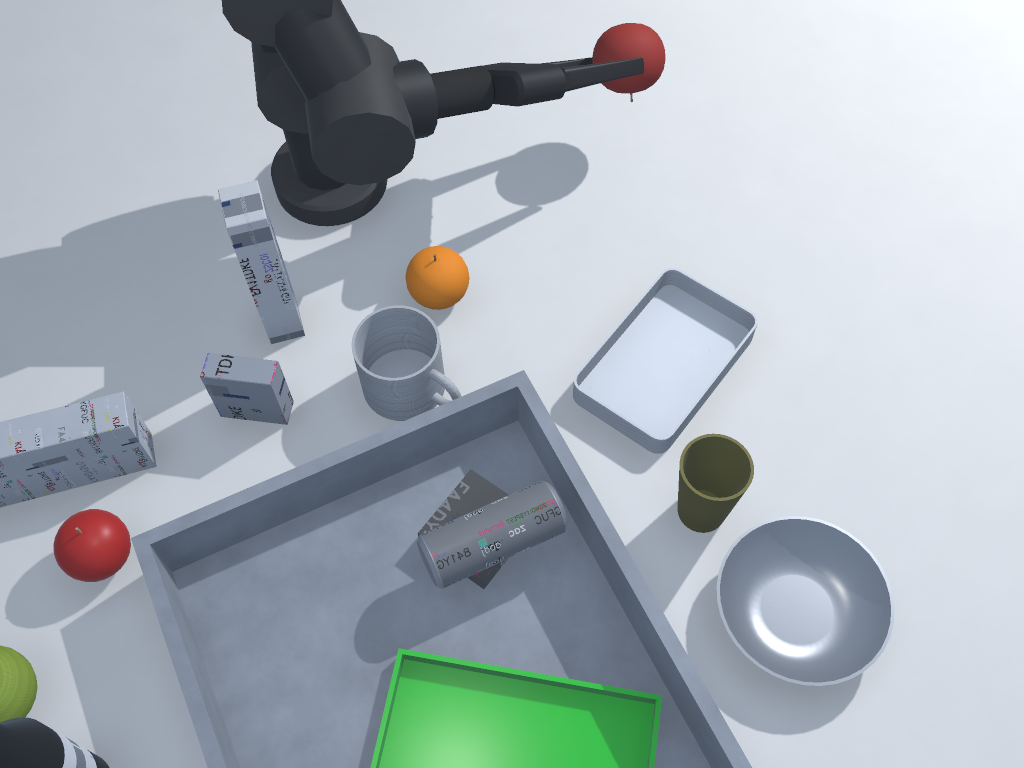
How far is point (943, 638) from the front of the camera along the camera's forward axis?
3.338ft

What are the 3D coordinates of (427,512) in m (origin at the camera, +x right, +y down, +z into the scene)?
(-0.084, 0.127, 1.083)

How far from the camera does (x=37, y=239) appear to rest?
1.26 meters

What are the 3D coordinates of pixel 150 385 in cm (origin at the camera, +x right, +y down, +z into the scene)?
(-38.5, 0.2, 116.2)

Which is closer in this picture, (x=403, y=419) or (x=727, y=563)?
(x=727, y=563)

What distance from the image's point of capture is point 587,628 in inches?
40.28

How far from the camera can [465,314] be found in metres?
1.20

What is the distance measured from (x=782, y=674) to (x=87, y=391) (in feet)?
2.49

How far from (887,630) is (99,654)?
0.72m

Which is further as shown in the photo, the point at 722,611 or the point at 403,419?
the point at 403,419

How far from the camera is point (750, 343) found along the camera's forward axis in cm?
117.9

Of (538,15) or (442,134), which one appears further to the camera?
(538,15)

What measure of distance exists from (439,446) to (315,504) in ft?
0.44

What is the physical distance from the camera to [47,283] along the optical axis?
1229 millimetres

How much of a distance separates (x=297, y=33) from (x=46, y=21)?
0.61m

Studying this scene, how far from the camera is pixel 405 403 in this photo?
1.11 metres

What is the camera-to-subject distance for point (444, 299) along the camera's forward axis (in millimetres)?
1166
